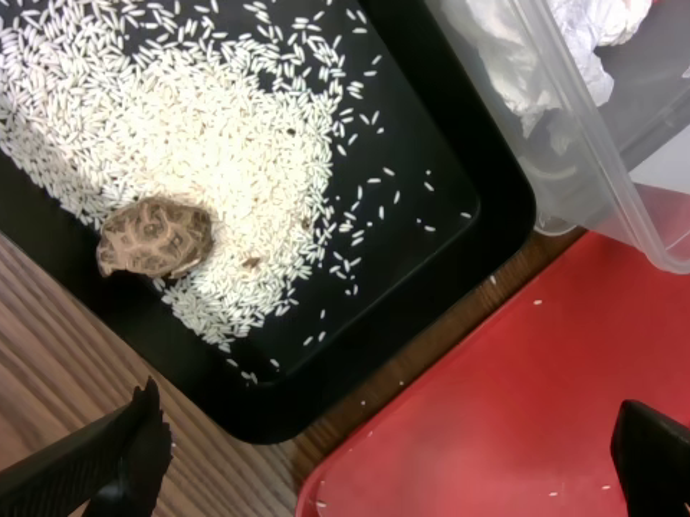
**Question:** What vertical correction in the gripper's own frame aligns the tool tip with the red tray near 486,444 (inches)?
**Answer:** 6.9 down

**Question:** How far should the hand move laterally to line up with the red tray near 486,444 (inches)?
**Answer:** 2.6 to the right

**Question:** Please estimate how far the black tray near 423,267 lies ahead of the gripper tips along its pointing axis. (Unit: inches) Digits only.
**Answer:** 6.5

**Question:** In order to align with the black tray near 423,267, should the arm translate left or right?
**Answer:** right

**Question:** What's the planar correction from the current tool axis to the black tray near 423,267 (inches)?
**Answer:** 0.8 to the right and 1.9 down

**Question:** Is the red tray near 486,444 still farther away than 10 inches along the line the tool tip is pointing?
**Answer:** no

